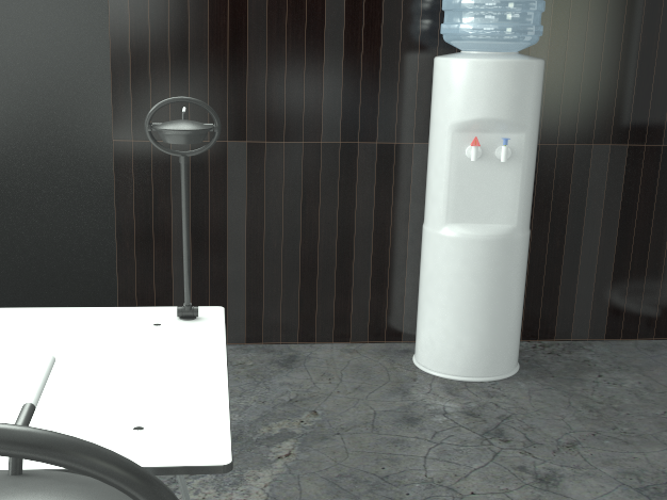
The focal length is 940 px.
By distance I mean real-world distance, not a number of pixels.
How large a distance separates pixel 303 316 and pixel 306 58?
1094mm

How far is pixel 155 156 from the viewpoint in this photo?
3815 millimetres

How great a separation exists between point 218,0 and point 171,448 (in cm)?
252

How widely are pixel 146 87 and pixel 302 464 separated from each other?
1.66 m

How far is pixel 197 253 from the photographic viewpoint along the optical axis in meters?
3.94

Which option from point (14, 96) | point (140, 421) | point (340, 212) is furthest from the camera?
point (340, 212)

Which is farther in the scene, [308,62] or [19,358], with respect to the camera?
[308,62]

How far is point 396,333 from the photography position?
4.16 metres

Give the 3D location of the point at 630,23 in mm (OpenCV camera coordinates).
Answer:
(1217, -928, 3932)

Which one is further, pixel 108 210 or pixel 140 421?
pixel 108 210

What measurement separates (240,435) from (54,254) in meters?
1.26

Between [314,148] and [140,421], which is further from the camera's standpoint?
[314,148]

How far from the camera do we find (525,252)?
3699 millimetres

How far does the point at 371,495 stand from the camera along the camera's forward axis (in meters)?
2.81

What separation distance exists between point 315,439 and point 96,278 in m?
1.32

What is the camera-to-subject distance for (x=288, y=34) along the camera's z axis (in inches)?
148

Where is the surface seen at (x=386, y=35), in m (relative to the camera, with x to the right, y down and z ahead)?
(0.21, -0.86, 3.82)

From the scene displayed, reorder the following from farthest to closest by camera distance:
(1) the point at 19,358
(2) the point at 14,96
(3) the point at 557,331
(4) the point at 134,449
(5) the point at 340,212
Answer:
(3) the point at 557,331
(5) the point at 340,212
(2) the point at 14,96
(1) the point at 19,358
(4) the point at 134,449

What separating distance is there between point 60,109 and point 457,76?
157 centimetres

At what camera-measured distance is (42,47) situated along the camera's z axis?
145 inches

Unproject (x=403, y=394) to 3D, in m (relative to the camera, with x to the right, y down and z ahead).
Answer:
(0.26, 0.55, 3.58)

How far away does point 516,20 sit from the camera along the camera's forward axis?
11.2 feet

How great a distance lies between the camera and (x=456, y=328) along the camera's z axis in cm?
369
